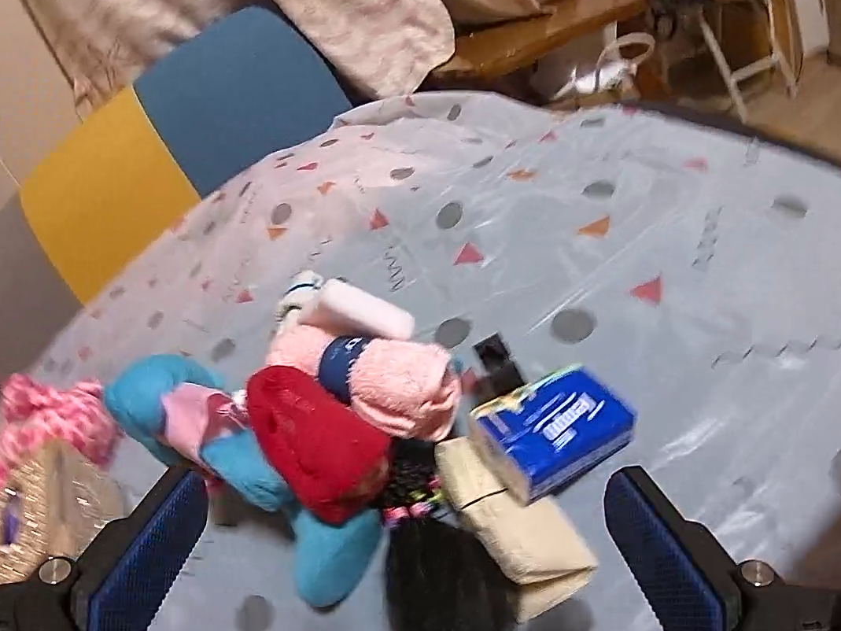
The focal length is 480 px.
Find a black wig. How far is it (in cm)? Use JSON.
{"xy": [448, 594], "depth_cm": 18.5}
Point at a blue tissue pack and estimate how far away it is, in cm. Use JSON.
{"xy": [558, 429], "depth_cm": 22.2}
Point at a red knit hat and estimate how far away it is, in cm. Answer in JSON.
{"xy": [314, 444], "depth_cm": 23.0}
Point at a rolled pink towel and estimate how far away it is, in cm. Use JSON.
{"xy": [400, 381], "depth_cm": 24.6}
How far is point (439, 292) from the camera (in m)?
0.41
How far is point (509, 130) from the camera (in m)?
0.61
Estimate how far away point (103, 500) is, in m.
0.34
